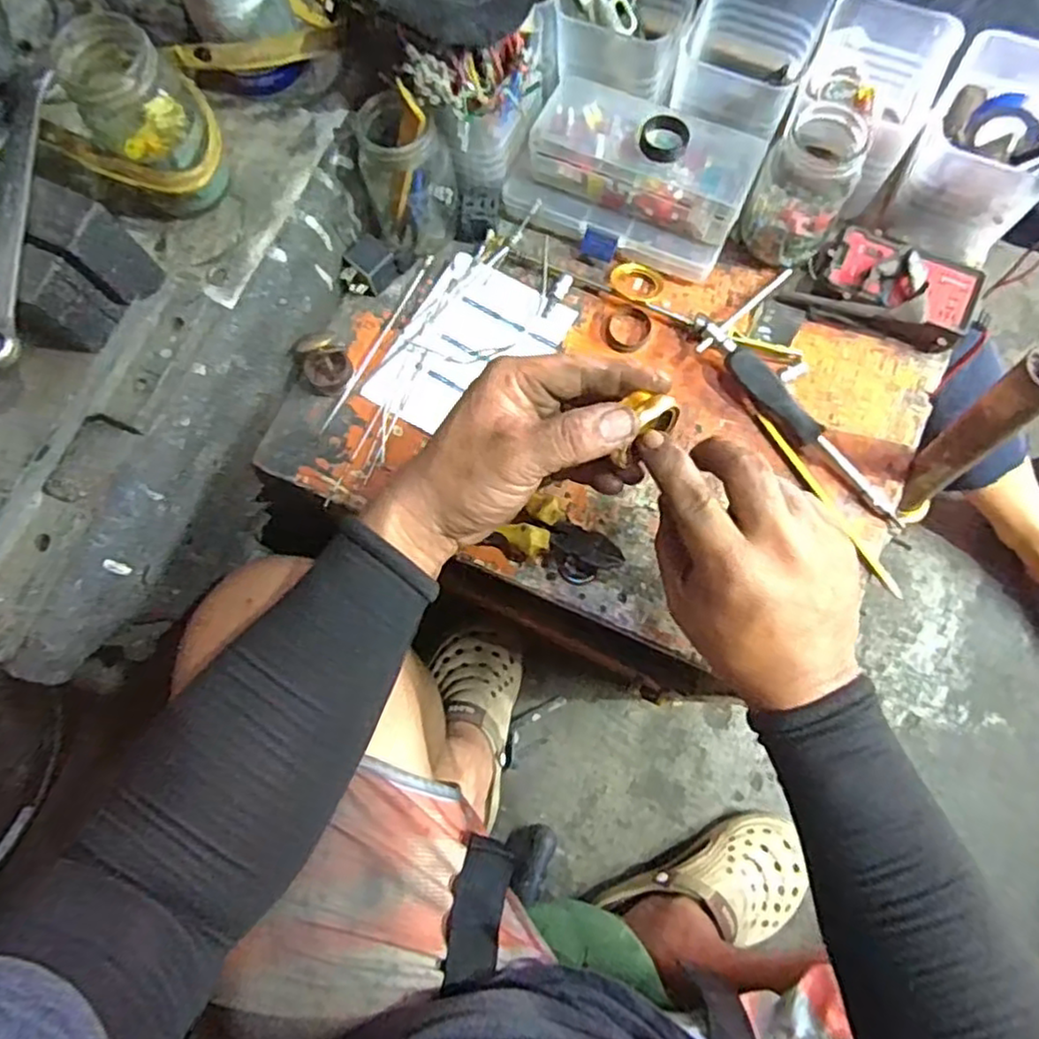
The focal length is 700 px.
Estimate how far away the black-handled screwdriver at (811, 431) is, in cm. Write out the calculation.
Edge pixels: (727, 350), (897, 526)
True size parallel to the image plane ≈ 17.3 cm
Size in the image = √((897 − 727)² + (526 − 350)²) = 245 px
Distance from the camera = focal length × true size ÷ size in the image = 700 × 17.3 ÷ 245 = 49.4 cm
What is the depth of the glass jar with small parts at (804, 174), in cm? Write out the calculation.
Edge pixels: (846, 105), (760, 262)
True size parallel to the image plane ≈ 12.6 cm
Size in the image = √((846 − 760)² + (262 − 105)²) = 179 px
Distance from the camera = focal length × true size ÷ size in the image = 700 × 12.6 ÷ 179 = 49.3 cm
